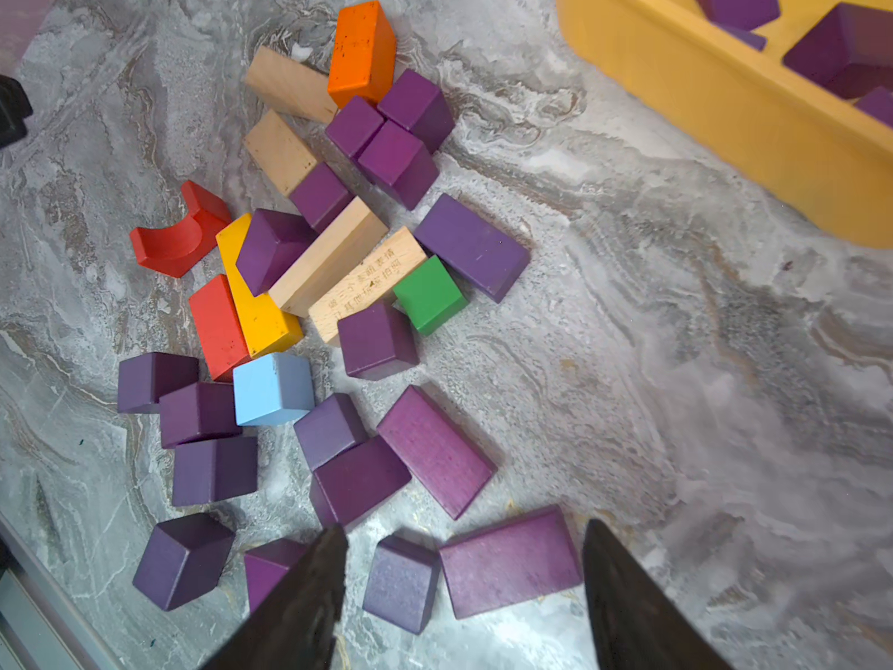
To bring the blue block at pixel (x=273, y=380) toward the green block at pixel (x=430, y=294), should the gripper drag it leftward in the image?
Options: no | yes
no
If the green block at pixel (x=430, y=294) were in the middle of the frame, which direction, right or left, would the camera turn to put the blue block at pixel (x=273, y=380) there instead?
Options: left | right
left
Panning which way, left or right, would bring the purple brick at pixel (x=180, y=568) through the centre of the view before it exits?
Options: left | right
left
